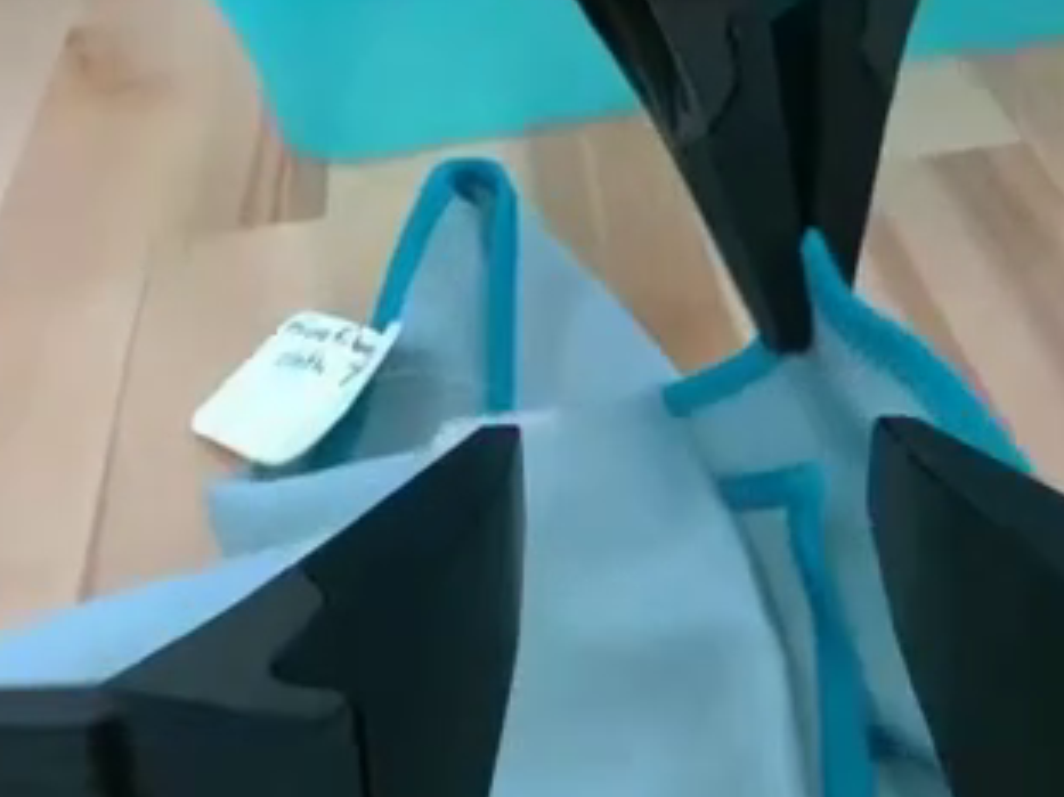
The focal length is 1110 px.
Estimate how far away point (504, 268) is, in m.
0.25
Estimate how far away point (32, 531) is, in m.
0.21
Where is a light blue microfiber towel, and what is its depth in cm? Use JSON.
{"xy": [720, 750], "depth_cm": 15.2}
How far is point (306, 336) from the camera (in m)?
0.24
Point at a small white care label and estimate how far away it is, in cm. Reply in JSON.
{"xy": [285, 398], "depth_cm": 23.1}
